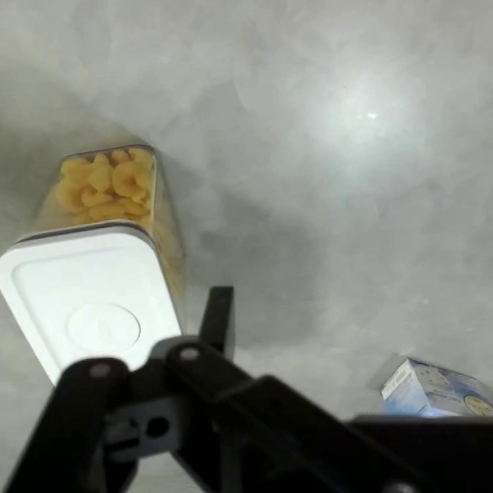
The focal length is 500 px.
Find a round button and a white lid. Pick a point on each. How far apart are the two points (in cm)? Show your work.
Round button: at (102, 324), depth ≈ 36.3 cm
White lid: at (80, 278), depth ≈ 34.1 cm
Gap in the image plane ≈ 3.5 cm
Depth gap = 36.3 - 34.1 = 2.2 cm
Total distance = √(gap in the image plane² + depth gap²) = √(3.5² + 2.2²) = 4.1 cm
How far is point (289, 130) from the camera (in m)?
0.47
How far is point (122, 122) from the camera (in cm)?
44.0
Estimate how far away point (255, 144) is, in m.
0.47
